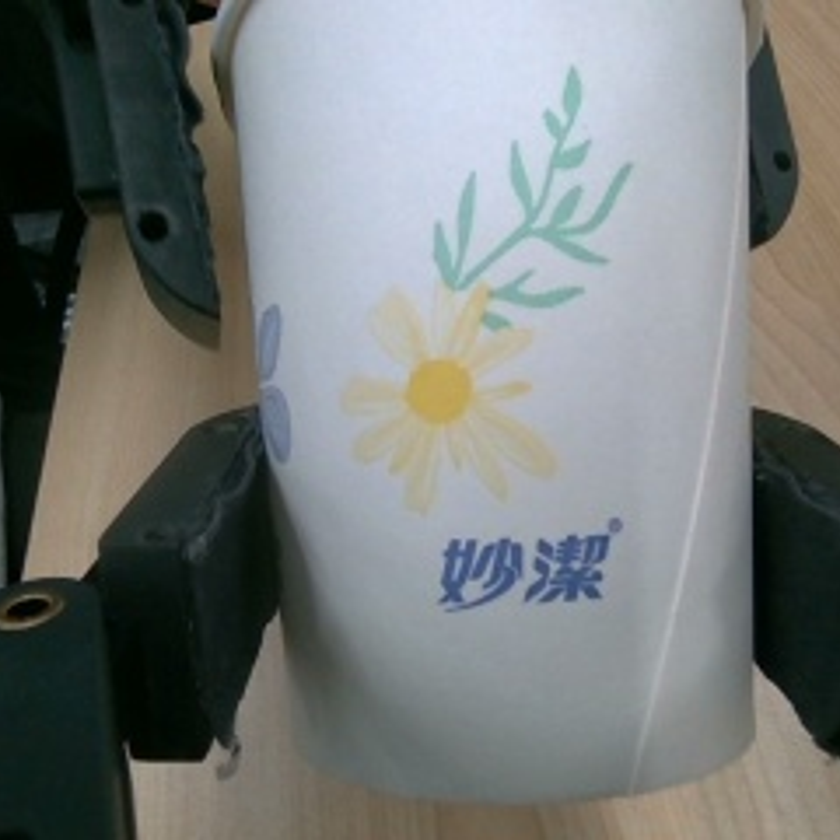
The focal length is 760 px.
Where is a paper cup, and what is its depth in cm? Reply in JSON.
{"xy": [491, 148], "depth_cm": 7.0}
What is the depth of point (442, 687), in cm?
7.6
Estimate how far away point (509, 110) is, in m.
0.07
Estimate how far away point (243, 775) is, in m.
0.18
